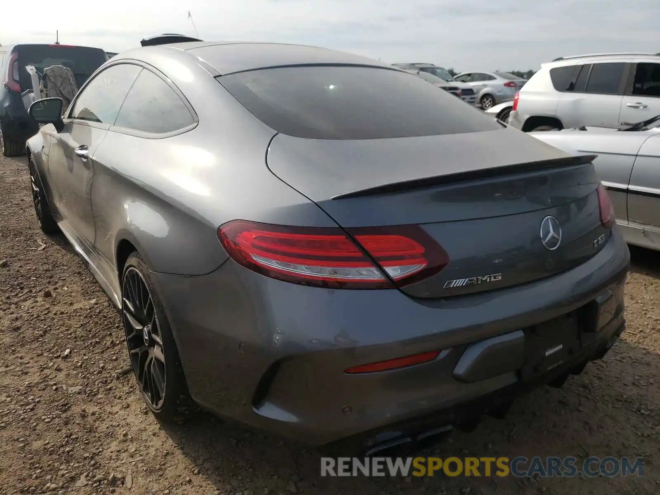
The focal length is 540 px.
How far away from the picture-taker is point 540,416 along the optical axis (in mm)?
2346

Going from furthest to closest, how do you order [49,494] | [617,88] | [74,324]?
[617,88] > [74,324] > [49,494]

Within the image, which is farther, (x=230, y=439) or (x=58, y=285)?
(x=58, y=285)

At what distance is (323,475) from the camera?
80.4 inches

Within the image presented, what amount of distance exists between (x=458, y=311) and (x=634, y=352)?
5.94 ft

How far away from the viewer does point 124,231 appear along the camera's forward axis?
7.20 ft

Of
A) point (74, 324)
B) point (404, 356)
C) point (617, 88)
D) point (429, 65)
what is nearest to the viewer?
point (404, 356)

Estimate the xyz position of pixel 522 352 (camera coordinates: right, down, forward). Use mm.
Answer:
(596, 325, 1678)

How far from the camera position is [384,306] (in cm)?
148

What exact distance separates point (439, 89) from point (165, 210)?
62.7 inches

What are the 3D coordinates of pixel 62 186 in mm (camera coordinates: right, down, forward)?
(-1661, -378, 3367)

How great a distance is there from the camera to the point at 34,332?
3059 millimetres

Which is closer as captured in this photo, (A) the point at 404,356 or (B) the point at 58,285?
(A) the point at 404,356

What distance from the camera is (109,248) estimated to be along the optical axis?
2.49 meters

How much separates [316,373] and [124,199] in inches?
48.3

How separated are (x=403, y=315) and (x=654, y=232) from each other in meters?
2.78

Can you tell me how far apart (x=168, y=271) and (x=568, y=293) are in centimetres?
133

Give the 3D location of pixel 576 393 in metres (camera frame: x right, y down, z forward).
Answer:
(1.14, 0.67, 2.50)

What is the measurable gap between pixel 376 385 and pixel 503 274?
1.66 ft

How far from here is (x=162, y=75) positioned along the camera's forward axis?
2438mm

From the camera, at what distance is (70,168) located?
311cm

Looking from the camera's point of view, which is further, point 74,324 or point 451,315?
point 74,324

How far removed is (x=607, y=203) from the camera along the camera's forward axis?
2.12 m
